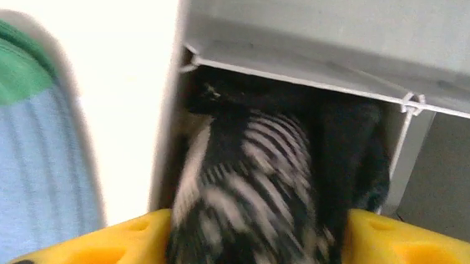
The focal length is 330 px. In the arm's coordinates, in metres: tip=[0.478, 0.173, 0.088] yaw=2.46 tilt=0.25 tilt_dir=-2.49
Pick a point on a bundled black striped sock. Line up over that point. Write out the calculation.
Bundled black striped sock: pixel (249, 199)
Where the gripper would land: (259, 226)
Error right in the picture: about -0.003 m
Error up in the picture: about 0.017 m
Picture right, in the arm's axes = (cos(yaw), sin(yaw)) = (cos(2.46), sin(2.46)) = (-0.777, 0.630)
Picture up, in the arm's axes = (-sin(yaw), cos(yaw)) = (-0.630, -0.777)
Move = error right * picture right + error up * picture up = -0.003 * (-0.777, 0.630) + 0.017 * (-0.630, -0.777) = (-0.008, -0.015) m
Target = tip + move = (0.478, 0.173) + (-0.008, -0.015) = (0.470, 0.158) m
Distance to move = sqrt((-0.008)^2 + (-0.015)^2) = 0.017 m
Lined up to begin with (within 0.02 m)? 0.017 < 0.02, so yes
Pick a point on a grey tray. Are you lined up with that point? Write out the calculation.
Grey tray: pixel (324, 23)
Where the gripper would land: (259, 226)
Error right in the picture: about 0.037 m
Error up in the picture: about 0.059 m
Picture right, in the arm's axes = (cos(yaw), sin(yaw)) = (cos(2.46), sin(2.46)) = (-0.777, 0.630)
Picture up, in the arm's axes = (-sin(yaw), cos(yaw)) = (-0.630, -0.777)
Move = error right * picture right + error up * picture up = 0.037 * (-0.777, 0.630) + 0.059 * (-0.630, -0.777) = (-0.066, -0.023) m
Target = tip + move = (0.478, 0.173) + (-0.066, -0.023) = (0.412, 0.150) m
Distance to move = sqrt((-0.066)^2 + (-0.023)^2) = 0.070 m
Lined up (within 0.02 m)? 0.070 >= 0.02, so no
